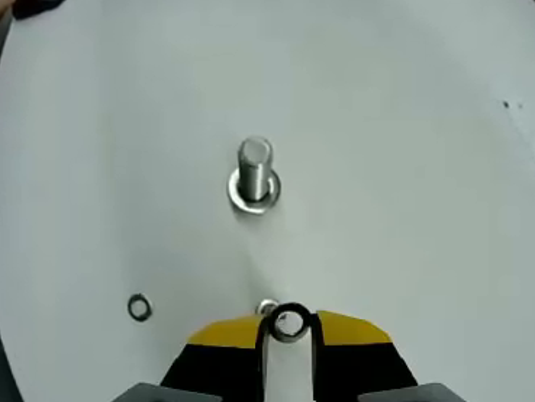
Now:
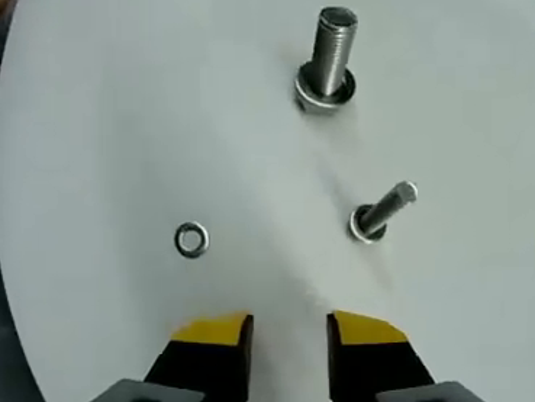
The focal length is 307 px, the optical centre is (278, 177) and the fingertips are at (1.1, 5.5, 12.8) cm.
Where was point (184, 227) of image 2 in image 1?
[135, 297]
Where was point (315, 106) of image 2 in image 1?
[243, 210]
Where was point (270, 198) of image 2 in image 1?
[201, 283]
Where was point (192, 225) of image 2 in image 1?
[141, 295]
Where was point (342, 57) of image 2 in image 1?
[264, 175]
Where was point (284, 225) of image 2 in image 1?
[211, 307]
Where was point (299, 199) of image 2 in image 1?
[224, 287]
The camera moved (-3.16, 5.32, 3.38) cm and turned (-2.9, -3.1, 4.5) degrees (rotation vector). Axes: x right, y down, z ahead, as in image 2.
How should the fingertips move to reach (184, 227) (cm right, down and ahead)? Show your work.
In image 1: (135, 297)
Lens distortion: too large to triangulate
Depth by eye ~ 15.6 cm
Right of the camera ~ -5.0 cm
Down from the camera ~ 2.6 cm
Offset = (right, down, depth) - fingertips = (-5.0, 2.6, 15.6) - (1.1, 5.5, 12.8) = (-6.1, -2.9, 2.8) cm
Between the fingers? no
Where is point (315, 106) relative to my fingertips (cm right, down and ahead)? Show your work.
In image 1: (243, 210)
Lens distortion: small
With the camera's turn undone = (243, 210) rotated by (2.9, 3.1, -4.5) degrees = (262, 196)
Disparity in y = 196 - 106 = 90 px
Pixels from centre = 196 - 177 = 19 px
Depth = (focal length * move down - pixels from centre * move ahead) / disparity = (307 * 5.32 - 19 * 3.38) / 90 = (1633.24 - 64.22) / 90 = 1569.02 / 90 = 17.4 cm
Right of the camera = (x - centre x) * depth / focal length = (315 - 278) * 17.4 / 307 = 2.1 cm
Down from the camera = (y - centre y) * depth / focal length = (106 - 177) * 17.4 / 307 = -4.0 cm
Offset = (right, down, depth) - fingertips = (2.1, -4.0, 17.4) - (1.1, 5.5, 12.8) = (1.0, -9.5, 4.6) cm
Between the fingers? no
